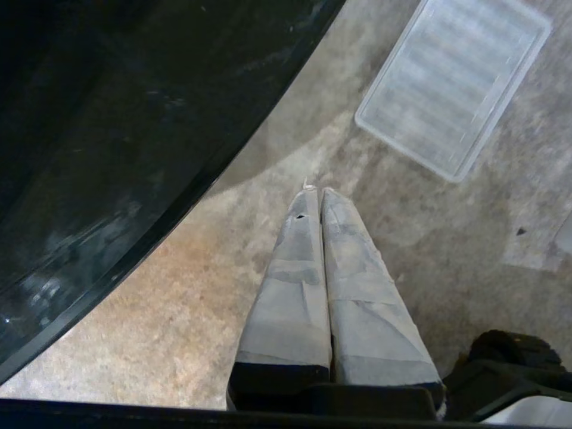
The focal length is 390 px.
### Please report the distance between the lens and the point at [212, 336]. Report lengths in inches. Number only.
22.3

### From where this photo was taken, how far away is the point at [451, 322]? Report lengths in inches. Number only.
22.9

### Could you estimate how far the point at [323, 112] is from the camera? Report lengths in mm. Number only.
570

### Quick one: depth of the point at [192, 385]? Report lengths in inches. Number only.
22.3

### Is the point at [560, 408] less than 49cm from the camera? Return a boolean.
True

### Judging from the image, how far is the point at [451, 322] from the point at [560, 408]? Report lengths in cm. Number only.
25.7

